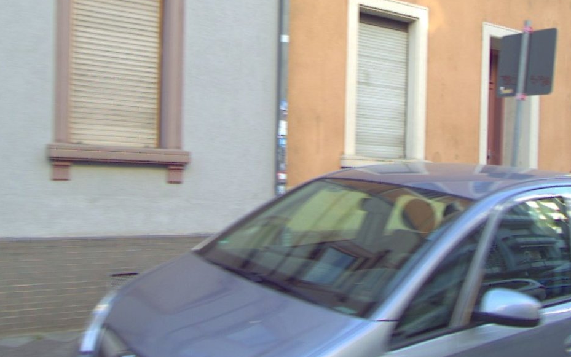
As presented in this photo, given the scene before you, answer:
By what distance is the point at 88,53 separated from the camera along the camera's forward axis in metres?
5.72

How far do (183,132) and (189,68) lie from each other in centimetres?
63

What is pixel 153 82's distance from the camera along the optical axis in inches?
241

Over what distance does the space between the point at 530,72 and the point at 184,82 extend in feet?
11.1

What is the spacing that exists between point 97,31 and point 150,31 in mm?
587

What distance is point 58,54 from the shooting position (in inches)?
212

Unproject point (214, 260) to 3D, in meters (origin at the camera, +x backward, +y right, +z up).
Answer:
(-3.01, -0.36, -0.39)

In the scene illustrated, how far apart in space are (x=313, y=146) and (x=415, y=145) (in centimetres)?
170

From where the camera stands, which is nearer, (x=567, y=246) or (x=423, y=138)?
(x=567, y=246)

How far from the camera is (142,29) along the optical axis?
20.0 ft

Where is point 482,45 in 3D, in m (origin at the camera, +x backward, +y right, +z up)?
(-8.96, 2.78, 1.81)

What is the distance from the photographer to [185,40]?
6.16 metres

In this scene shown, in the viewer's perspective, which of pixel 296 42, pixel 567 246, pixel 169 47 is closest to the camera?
pixel 567 246

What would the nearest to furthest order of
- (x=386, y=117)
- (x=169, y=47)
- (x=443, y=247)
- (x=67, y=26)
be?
(x=443, y=247) → (x=67, y=26) → (x=169, y=47) → (x=386, y=117)

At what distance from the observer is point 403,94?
8240 mm

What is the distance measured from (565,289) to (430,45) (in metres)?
5.74

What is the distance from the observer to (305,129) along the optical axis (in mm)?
7089

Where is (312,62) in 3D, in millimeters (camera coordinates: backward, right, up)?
(-7164, 301, 1300)

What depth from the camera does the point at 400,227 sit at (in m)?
3.96

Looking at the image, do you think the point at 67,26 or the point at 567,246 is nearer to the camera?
the point at 567,246

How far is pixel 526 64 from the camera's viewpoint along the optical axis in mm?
6076

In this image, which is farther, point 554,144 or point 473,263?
point 554,144

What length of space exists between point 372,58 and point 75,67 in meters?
3.92
